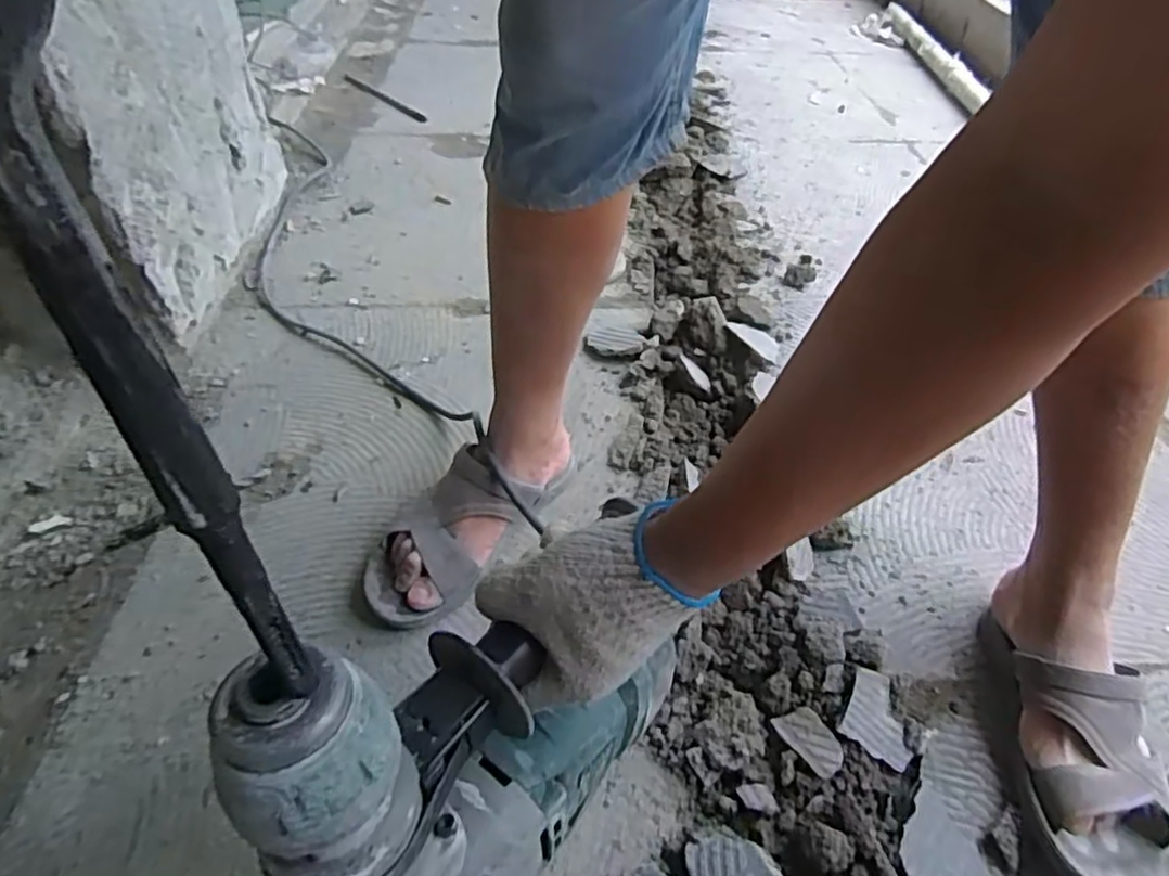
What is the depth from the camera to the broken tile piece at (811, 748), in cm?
59.6
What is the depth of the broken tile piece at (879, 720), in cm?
61.6
